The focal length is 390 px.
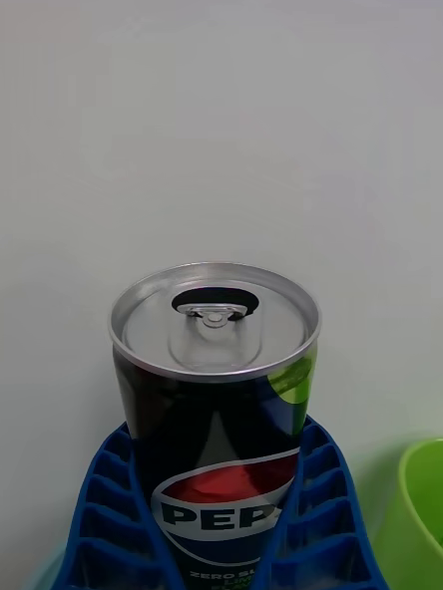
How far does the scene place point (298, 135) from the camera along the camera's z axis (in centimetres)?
19.1

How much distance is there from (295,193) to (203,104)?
6.3 centimetres

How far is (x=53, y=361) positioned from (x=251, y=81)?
161 mm

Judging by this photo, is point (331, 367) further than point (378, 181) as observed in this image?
Yes

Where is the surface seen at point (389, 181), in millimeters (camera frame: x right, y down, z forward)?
(94, -63, 219)

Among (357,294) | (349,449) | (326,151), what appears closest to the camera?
(326,151)

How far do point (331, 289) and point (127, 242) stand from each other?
122 millimetres

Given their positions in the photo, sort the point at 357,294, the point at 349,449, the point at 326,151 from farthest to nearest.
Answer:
1. the point at 349,449
2. the point at 357,294
3. the point at 326,151

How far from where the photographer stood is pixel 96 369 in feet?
0.654

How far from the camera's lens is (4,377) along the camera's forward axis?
18.5 cm

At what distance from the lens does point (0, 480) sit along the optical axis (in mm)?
205

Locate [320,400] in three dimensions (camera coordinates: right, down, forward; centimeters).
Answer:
(6.8, 7.2, 26.6)

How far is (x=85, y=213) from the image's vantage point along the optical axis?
17.1cm

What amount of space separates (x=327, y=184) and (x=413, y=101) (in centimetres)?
6.4

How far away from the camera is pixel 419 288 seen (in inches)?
10.13

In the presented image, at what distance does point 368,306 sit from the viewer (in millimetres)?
248

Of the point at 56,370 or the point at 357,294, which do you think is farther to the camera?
the point at 357,294

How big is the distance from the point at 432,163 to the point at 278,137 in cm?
10.1

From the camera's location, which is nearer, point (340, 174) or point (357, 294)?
point (340, 174)

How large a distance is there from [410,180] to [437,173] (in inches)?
0.77

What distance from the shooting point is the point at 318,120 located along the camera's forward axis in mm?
192

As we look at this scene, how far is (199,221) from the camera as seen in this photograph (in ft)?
0.622

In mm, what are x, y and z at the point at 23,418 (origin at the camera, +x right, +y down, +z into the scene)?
(-100, 62, 196)
